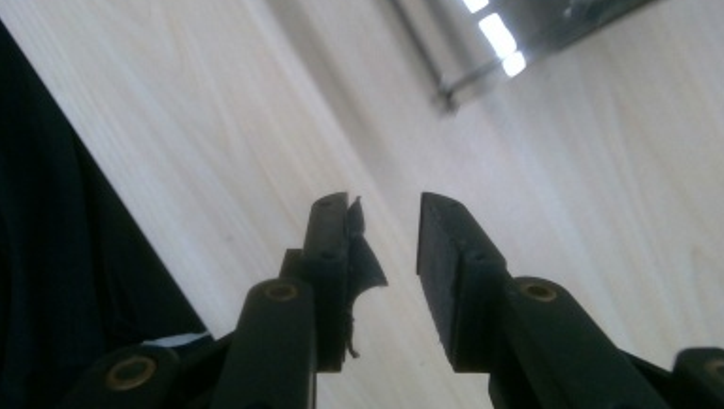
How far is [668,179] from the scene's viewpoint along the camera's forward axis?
0.233 m

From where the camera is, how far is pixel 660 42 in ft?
0.725

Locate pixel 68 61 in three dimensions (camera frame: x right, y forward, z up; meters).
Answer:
(-0.150, 0.202, 0.074)

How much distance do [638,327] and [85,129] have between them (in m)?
0.328

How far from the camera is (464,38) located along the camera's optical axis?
0.701ft

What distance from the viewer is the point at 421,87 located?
216 millimetres

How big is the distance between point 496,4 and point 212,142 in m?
0.165

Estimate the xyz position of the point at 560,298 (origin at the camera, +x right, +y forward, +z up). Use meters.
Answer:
(0.033, 0.069, -0.016)

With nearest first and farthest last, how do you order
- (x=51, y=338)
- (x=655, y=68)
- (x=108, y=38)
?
(x=108, y=38) < (x=655, y=68) < (x=51, y=338)

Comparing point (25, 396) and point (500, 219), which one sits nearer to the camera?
point (500, 219)

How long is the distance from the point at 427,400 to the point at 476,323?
0.193 m

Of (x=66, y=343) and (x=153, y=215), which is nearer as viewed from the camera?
(x=153, y=215)

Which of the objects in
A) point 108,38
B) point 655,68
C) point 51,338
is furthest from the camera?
point 51,338

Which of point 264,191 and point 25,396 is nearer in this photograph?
point 264,191

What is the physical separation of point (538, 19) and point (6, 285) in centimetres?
39.1

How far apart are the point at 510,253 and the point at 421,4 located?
142mm

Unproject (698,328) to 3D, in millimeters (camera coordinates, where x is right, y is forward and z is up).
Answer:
(198, 249, -73)

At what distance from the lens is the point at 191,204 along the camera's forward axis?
21.7 cm

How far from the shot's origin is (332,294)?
0.074 metres

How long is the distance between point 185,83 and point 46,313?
0.227 meters

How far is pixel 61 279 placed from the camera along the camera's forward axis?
298mm

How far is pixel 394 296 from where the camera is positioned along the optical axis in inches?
9.14

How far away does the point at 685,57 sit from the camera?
8.79 inches
